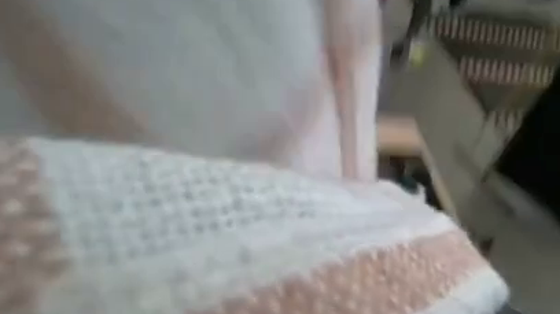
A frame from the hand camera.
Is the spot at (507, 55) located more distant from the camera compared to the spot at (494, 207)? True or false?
true
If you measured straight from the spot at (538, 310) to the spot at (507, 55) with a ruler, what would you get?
214cm
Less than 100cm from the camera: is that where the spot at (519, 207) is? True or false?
false
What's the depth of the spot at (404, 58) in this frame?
286cm
